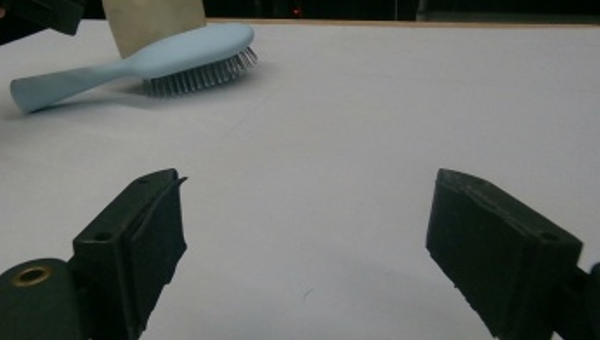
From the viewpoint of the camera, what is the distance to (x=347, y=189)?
21.1 centimetres

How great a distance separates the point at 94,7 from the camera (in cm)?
118.4

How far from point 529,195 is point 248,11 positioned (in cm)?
184.6

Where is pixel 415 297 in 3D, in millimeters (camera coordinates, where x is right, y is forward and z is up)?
(46, 152, -51)

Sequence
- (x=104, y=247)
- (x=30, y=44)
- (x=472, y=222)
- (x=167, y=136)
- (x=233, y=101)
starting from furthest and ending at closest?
1. (x=30, y=44)
2. (x=233, y=101)
3. (x=167, y=136)
4. (x=472, y=222)
5. (x=104, y=247)

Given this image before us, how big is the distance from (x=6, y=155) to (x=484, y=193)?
0.32 meters

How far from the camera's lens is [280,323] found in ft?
0.48

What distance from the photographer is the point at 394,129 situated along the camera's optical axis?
0.26 meters

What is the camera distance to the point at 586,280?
0.07 meters

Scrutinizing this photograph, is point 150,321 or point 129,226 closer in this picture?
point 129,226

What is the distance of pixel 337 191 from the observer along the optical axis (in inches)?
8.26

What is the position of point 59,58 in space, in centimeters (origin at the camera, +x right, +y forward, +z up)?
(-31.0, 47.0, 14.5)

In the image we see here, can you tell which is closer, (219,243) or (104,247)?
(104,247)

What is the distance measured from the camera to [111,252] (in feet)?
0.21

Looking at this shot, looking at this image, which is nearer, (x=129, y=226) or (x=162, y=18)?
(x=129, y=226)

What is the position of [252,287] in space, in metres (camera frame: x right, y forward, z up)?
(-0.021, 0.160, -0.051)

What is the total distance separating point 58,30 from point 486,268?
12.40 inches

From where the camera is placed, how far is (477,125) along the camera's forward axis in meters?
0.26

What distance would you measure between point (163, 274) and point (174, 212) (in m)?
0.01

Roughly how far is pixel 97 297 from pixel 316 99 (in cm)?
26.1

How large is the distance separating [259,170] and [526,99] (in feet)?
0.66

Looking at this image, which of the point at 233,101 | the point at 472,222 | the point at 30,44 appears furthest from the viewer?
the point at 30,44

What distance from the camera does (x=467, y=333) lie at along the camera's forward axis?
0.14 m
